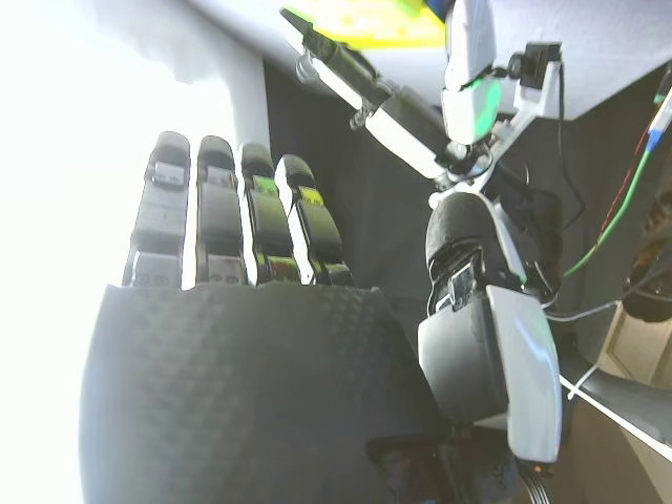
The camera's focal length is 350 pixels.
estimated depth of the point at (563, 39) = 398 millimetres
